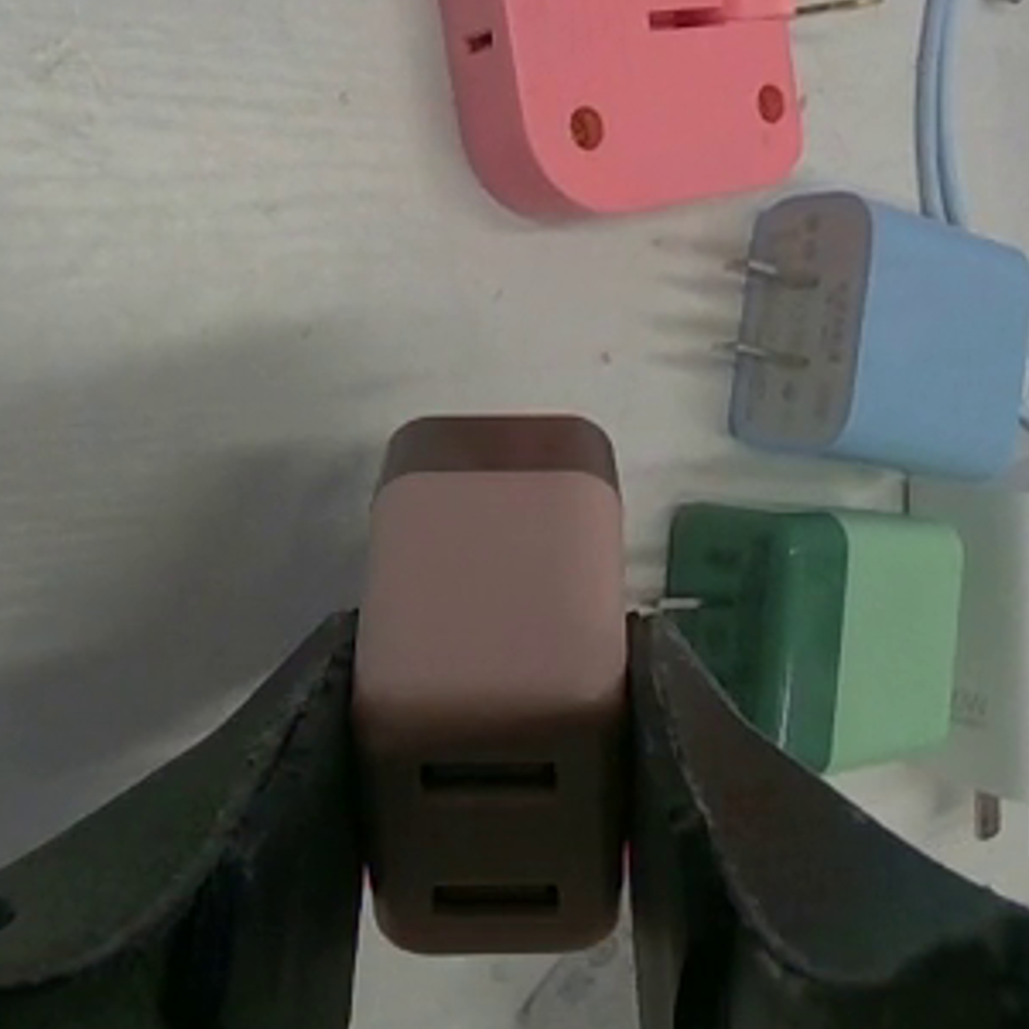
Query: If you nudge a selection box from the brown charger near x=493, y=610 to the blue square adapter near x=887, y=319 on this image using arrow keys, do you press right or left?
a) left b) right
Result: b
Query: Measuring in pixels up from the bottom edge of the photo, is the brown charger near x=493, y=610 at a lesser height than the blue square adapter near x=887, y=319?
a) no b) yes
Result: b
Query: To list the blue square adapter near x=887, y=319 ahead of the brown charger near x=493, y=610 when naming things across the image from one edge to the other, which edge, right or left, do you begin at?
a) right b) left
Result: a
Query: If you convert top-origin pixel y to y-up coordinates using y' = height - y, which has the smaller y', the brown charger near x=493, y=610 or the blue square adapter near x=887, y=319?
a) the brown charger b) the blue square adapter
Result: a
